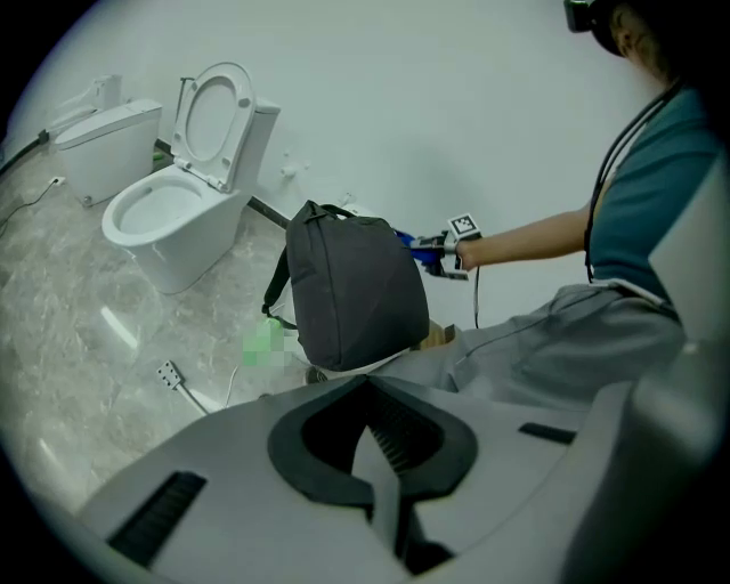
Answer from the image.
Tell me how far into the scene point (464, 228) sits, measured from the camera. Report lengths in cm. Reply in plain English. It's about 37.7 centimeters away.
Give the pixel coordinates of a backpack. (348, 291)
From the camera's point of view, which is nearer: point (254, 161) or point (404, 325)? Reply in plain English. Point (404, 325).
